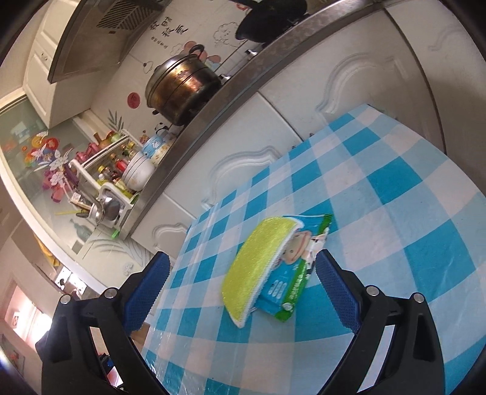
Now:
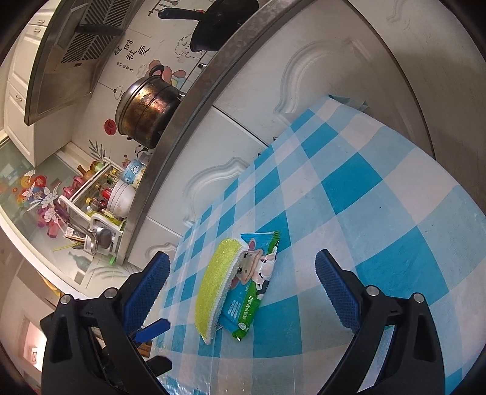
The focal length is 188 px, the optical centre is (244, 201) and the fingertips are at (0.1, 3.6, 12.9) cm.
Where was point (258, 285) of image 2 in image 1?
[308, 264]
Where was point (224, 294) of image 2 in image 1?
[269, 272]
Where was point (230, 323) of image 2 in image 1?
[269, 304]
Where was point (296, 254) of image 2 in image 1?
[344, 237]
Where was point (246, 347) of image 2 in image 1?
[286, 330]
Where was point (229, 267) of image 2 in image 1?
[280, 244]
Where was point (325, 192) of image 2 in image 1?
[371, 185]
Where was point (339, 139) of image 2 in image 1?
[382, 143]
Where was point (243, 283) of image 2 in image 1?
[289, 263]
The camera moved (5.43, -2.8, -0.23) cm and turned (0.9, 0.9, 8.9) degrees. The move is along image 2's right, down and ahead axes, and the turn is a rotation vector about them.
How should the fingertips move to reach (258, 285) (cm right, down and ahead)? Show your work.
Same point in image 1: (308, 264)
Lens distortion: too large to triangulate
Estimated depth ≈ 16.8 cm
Right of the camera ≈ 1.4 cm
Down from the camera ≈ 8.2 cm
Offset = (right, down, depth) − fingertips = (1.4, 8.2, 16.8) − (0.1, 3.6, 12.9) = (1.3, 4.6, 3.9) cm
Is that point where the fingertips would close? no
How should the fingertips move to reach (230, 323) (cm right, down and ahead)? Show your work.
Same point in image 1: (269, 304)
Lens distortion: too large to triangulate
Estimated depth ≈ 16.7 cm
Right of the camera ≈ -1.5 cm
Down from the camera ≈ 12.9 cm
Offset = (right, down, depth) − fingertips = (-1.5, 12.9, 16.7) − (0.1, 3.6, 12.9) = (-1.6, 9.3, 3.8) cm
Is that point where the fingertips would close? no
